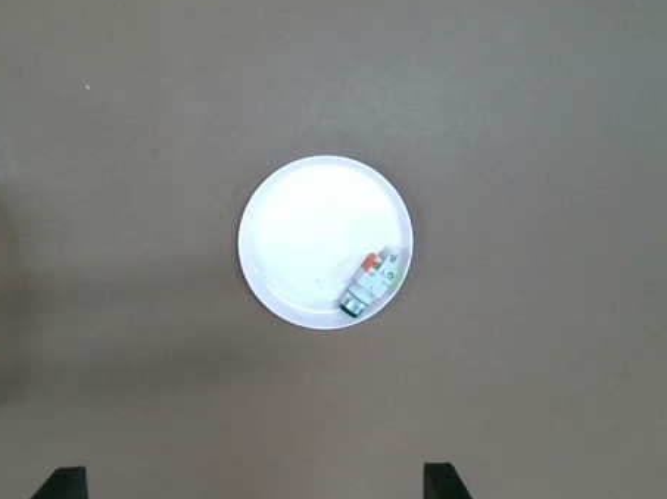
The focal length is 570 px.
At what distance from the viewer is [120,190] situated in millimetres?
597

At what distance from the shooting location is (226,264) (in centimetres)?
61.6

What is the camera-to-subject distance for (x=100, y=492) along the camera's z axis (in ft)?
2.079

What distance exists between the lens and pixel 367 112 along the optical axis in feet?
2.000

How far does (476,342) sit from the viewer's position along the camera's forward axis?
0.649 m

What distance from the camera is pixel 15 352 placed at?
1.992 feet

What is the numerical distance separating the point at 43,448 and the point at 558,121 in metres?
0.678

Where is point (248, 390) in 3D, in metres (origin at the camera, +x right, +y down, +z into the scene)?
(-0.097, 0.160, 0.634)

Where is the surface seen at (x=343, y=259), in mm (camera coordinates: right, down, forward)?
(10, 12, 624)

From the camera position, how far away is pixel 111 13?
0.575 m

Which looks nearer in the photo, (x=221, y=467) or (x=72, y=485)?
(x=72, y=485)

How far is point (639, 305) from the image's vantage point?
66.0 cm

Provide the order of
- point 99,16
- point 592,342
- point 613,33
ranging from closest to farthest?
1. point 99,16
2. point 613,33
3. point 592,342

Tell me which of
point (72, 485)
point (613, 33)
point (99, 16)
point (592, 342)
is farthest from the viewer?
point (592, 342)

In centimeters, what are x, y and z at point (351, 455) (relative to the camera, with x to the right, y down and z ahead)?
(2.0, 23.8, 65.3)

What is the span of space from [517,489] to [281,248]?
15.68 inches

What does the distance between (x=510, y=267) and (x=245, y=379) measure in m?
0.320

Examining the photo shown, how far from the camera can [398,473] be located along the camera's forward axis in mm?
660

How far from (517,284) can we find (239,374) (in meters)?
0.326

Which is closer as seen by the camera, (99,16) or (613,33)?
(99,16)

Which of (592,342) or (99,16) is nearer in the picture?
(99,16)

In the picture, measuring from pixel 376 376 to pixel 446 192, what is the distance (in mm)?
218

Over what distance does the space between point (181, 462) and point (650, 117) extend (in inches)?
25.29
